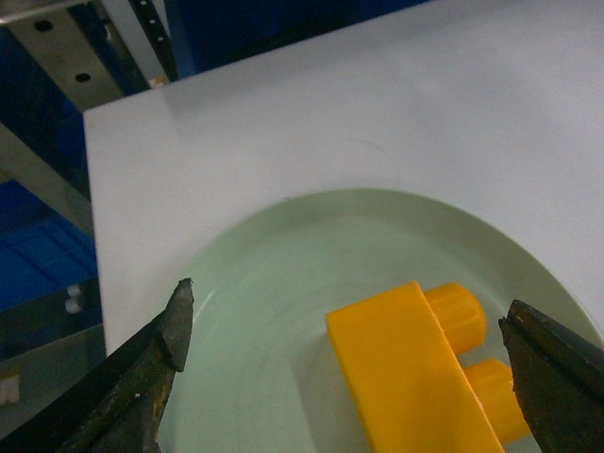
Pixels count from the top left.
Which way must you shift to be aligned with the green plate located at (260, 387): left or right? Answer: left
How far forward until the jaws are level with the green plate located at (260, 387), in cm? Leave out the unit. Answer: 2.9
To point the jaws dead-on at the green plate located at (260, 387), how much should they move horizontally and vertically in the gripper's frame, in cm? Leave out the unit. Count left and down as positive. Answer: (2.9, 6.4)
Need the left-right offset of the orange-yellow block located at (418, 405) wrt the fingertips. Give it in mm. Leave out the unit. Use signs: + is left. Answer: -26
